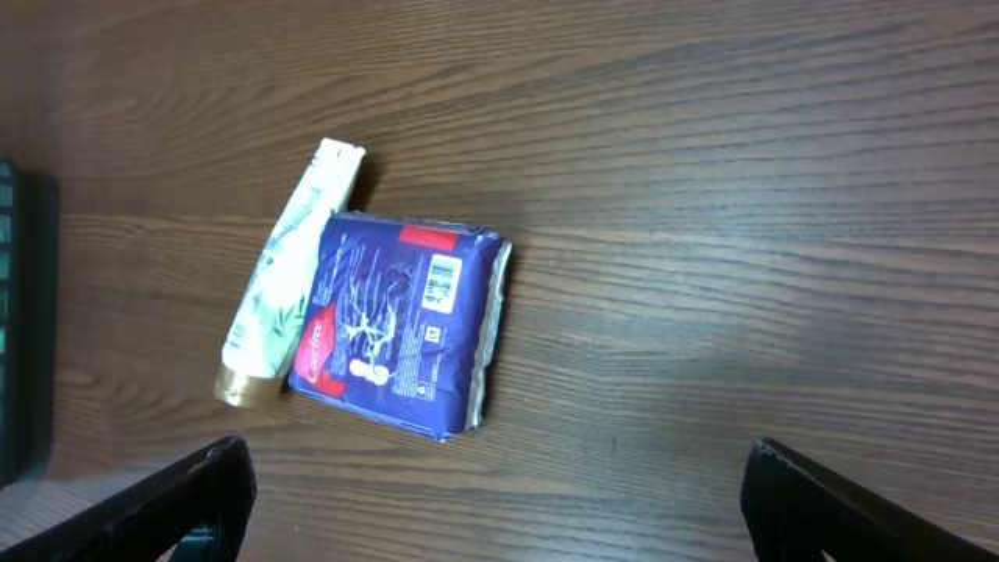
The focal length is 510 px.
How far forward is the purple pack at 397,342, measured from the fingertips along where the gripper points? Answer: 19.0 cm.
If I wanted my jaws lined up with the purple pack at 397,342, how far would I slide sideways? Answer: 6.0 cm left.
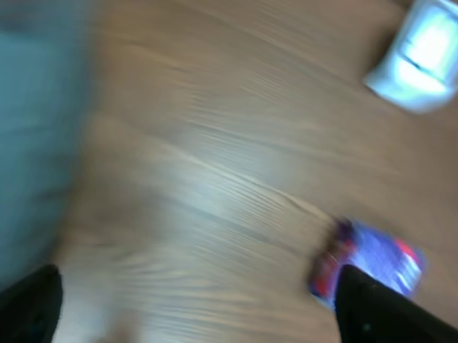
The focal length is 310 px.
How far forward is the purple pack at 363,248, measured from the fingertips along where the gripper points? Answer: 26.3 cm.
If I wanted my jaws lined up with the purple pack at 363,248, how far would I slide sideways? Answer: 23.2 cm right.
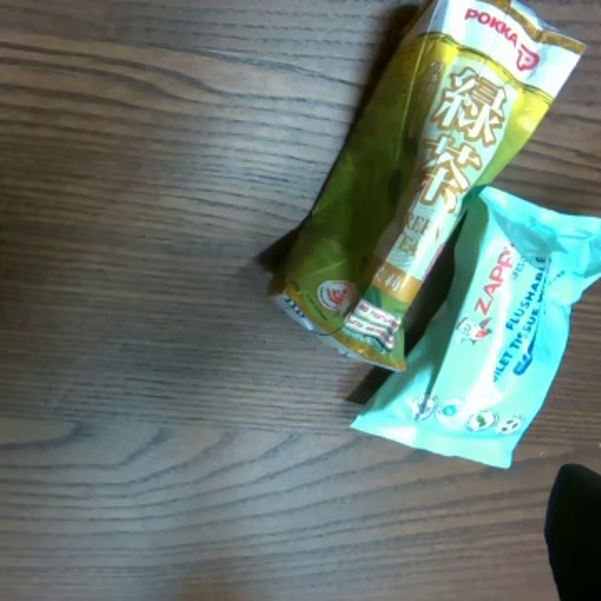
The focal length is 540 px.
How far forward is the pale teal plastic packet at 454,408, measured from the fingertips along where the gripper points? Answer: 11.8 cm.
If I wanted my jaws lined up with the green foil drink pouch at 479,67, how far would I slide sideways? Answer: 7.3 cm right.
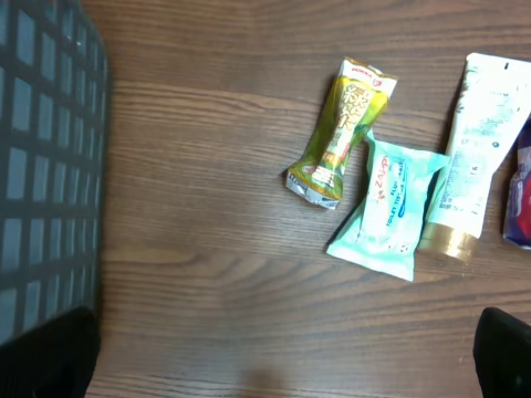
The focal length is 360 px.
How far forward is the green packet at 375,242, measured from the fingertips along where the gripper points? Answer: 20.7 cm.
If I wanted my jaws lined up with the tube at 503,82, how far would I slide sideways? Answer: 22.0 cm right.
